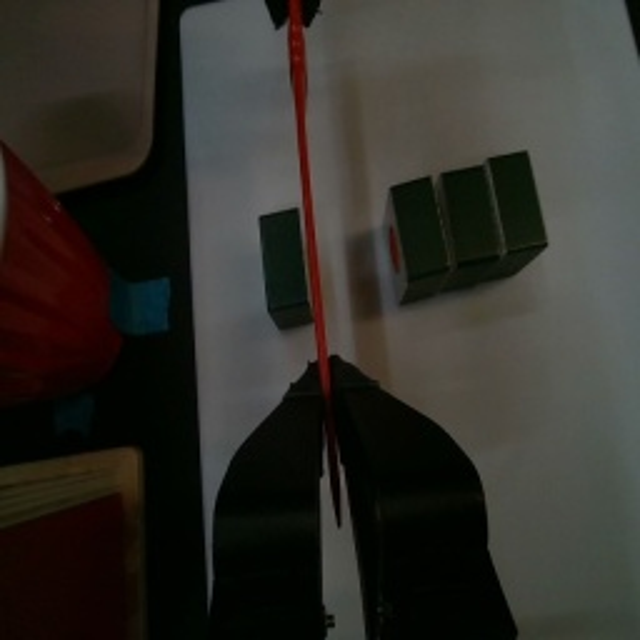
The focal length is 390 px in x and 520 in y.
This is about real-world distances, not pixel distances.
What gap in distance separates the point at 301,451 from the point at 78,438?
0.486ft

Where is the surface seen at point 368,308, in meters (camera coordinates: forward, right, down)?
(0.179, 0.022, -0.004)

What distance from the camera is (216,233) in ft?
0.626

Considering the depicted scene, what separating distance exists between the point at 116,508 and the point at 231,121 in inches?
5.95

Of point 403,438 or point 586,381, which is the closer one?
point 403,438

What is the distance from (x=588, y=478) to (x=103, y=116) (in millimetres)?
270

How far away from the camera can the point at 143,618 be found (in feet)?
0.540

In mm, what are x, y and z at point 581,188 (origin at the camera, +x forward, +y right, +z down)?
(179, 122, -47)

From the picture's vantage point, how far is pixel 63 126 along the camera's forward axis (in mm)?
210

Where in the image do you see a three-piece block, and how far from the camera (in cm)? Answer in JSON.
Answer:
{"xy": [468, 226], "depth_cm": 14.6}

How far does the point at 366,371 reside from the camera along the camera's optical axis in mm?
175

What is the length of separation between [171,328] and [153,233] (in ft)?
0.129

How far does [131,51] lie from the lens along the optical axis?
0.704 ft

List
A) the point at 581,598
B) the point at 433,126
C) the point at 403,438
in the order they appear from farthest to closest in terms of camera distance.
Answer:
the point at 433,126 → the point at 581,598 → the point at 403,438

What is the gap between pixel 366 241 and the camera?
0.606 ft

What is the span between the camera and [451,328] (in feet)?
0.570

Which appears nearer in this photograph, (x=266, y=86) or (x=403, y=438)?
(x=403, y=438)

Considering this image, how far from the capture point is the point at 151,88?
8.15 inches
